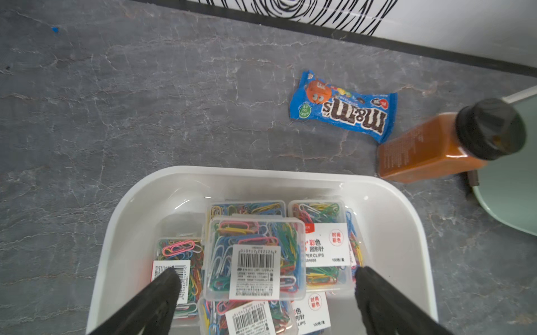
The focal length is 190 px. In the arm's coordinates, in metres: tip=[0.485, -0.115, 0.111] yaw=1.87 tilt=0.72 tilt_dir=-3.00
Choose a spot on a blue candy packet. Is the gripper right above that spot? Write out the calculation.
Blue candy packet: pixel (362, 113)
Going straight down, the gripper lands at: (260, 261)
Error right in the picture: about 0.128 m
Error up in the picture: about 0.140 m
Picture right, in the arm's axes = (cos(yaw), sin(yaw)) = (cos(1.87), sin(1.87)) = (-0.295, 0.956)
Picture up, in the arm's axes = (-sin(yaw), cos(yaw)) = (-0.956, -0.295)
Move = error right * picture right + error up * picture up = 0.128 * (-0.295, 0.956) + 0.140 * (-0.956, -0.295) = (-0.172, 0.081) m
New position = tip + move = (0.485, -0.115) + (-0.172, 0.081) = (0.313, -0.034) m
Length of the move = sqrt((-0.172)^2 + 0.081^2) = 0.190 m
Lined up (within 0.02 m)? 0.190 >= 0.02, so no
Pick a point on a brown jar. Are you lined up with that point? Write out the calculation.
Brown jar: pixel (452, 144)
Going straight down, the gripper lands at: (260, 261)
Error right in the picture: about 0.154 m
Error up in the picture: about 0.080 m
Picture right, in the arm's axes = (cos(yaw), sin(yaw)) = (cos(1.87), sin(1.87)) = (-0.295, 0.956)
Picture up, in the arm's axes = (-sin(yaw), cos(yaw)) = (-0.956, -0.295)
Move = error right * picture right + error up * picture up = 0.154 * (-0.295, 0.956) + 0.080 * (-0.956, -0.295) = (-0.122, 0.124) m
New position = tip + move = (0.485, -0.115) + (-0.122, 0.124) = (0.363, 0.009) m
Length of the move = sqrt((-0.122)^2 + 0.124^2) = 0.174 m
Lined up (within 0.02 m)? 0.174 >= 0.02, so no
